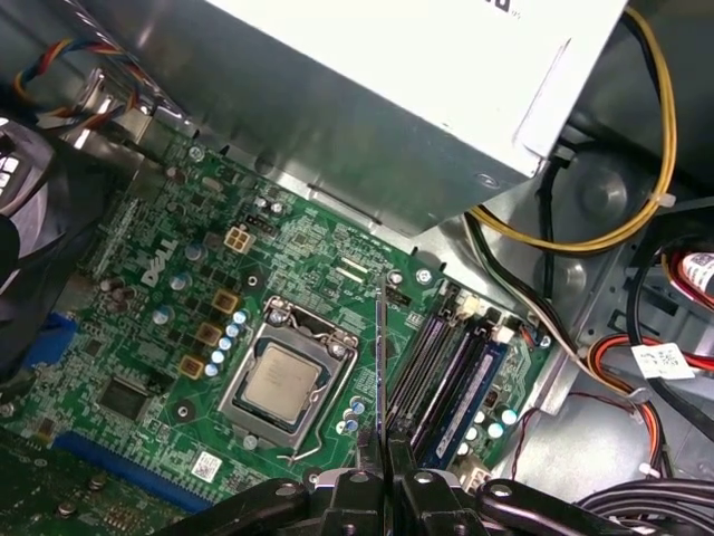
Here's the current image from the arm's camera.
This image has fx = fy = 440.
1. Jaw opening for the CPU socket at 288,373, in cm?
4.8 cm, roughly.
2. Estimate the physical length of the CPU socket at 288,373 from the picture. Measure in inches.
I'd guess 2.8 in.
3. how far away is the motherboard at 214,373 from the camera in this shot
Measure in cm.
The camera is 21.7 cm from the motherboard at 214,373.
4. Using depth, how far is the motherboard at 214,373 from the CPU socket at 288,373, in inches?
About 1.4 in, straight-line.
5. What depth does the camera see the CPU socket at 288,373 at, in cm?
Roughly 22.1 cm from the viewpoint.
